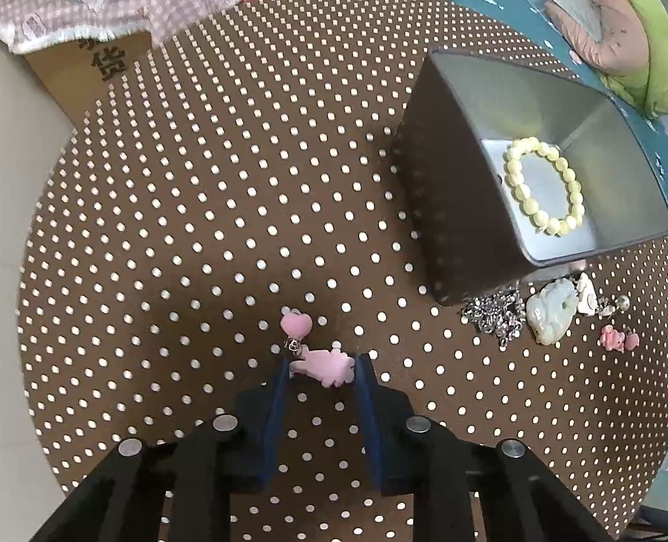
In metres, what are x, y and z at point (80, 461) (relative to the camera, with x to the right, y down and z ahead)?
(-0.134, 0.099, 0.104)

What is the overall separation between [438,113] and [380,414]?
107mm

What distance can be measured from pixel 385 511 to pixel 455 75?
0.205m

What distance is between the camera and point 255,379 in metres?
0.129

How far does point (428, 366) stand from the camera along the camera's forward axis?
13.6 cm

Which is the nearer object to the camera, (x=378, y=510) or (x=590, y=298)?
(x=378, y=510)

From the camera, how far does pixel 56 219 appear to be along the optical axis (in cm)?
13.8

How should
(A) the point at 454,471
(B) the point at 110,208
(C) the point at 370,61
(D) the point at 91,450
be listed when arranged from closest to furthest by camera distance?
(A) the point at 454,471, (D) the point at 91,450, (B) the point at 110,208, (C) the point at 370,61

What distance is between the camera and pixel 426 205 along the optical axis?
13.6 cm

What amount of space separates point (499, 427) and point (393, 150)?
155 millimetres

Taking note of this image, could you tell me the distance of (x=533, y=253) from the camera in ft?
0.511

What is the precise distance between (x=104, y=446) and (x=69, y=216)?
0.132 meters

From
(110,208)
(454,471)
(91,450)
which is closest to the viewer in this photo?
(454,471)

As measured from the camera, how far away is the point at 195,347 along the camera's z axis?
0.129m

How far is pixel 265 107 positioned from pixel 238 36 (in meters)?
0.093

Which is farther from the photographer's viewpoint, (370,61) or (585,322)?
(370,61)

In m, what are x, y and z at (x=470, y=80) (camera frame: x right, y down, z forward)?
(0.066, -0.092, 0.124)

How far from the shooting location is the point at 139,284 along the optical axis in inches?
5.32

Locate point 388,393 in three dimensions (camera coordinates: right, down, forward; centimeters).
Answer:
(1.7, 3.8, 9.4)

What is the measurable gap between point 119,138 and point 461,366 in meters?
0.237

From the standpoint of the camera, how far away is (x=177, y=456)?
6.5cm

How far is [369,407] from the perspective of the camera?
8.8cm
